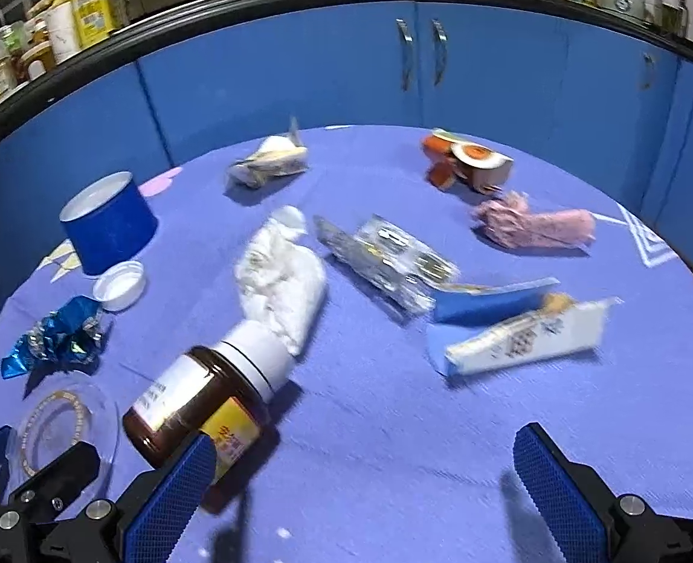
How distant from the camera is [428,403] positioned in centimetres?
14.7

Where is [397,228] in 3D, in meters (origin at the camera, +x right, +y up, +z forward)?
(0.030, 0.032, 0.219)

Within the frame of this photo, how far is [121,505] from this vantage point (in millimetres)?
64

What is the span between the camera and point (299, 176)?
1.014ft

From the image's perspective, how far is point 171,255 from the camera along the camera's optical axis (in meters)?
0.249

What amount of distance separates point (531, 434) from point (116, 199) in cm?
28.5

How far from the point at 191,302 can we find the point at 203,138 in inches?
12.24

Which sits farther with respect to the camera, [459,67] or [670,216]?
[670,216]

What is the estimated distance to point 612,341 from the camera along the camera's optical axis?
0.512 ft

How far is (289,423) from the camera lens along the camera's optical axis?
0.148m

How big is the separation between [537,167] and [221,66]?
369mm

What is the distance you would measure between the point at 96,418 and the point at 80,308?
0.066 metres

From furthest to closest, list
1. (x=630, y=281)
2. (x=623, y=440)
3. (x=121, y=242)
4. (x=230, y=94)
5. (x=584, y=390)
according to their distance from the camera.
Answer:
1. (x=230, y=94)
2. (x=121, y=242)
3. (x=630, y=281)
4. (x=584, y=390)
5. (x=623, y=440)

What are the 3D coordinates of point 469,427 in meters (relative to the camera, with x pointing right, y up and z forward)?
(0.050, -0.059, 0.137)

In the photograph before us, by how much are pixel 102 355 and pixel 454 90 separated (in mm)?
586

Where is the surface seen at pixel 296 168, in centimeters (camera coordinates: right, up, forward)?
(-4.3, 9.7, 30.4)

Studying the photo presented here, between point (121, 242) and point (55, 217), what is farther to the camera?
point (55, 217)

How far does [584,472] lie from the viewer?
0.225ft

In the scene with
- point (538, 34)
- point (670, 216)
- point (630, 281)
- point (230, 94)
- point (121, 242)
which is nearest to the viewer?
point (630, 281)

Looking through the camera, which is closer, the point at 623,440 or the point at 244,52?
the point at 623,440

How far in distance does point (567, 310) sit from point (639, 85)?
101.1cm

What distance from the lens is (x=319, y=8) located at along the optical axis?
377 mm

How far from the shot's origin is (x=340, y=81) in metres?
0.455
